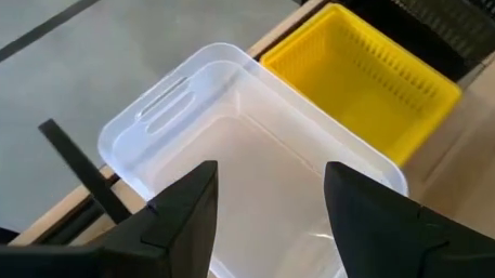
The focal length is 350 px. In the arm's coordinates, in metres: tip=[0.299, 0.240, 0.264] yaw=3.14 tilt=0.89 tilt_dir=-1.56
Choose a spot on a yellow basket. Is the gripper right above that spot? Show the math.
Yellow basket: at (355, 73)
Going straight down, the gripper lands at: (264, 277)
Offset right in the picture ≈ 0.114 m
Offset up in the picture ≈ 0.220 m
Picture right, in the arm's axes = (cos(yaw), sin(yaw)) = (cos(3.14), sin(3.14)) = (-1.000, 0.002)
Picture up, in the arm's axes = (-sin(yaw), cos(yaw)) = (-0.002, -1.000)
Move = offset right × picture right + offset up × picture up = 0.114 × (-1.000, 0.002) + 0.220 × (-0.002, -1.000) = (-0.114, -0.220) m
Target = tip + move = (0.299, 0.240) + (-0.114, -0.220) = (0.185, 0.020) m
Length of the move = √((-0.114)² + (-0.220)²) = 0.248 m
Lined up (within 0.02 m)? 0.248 ≥ 0.02, so no
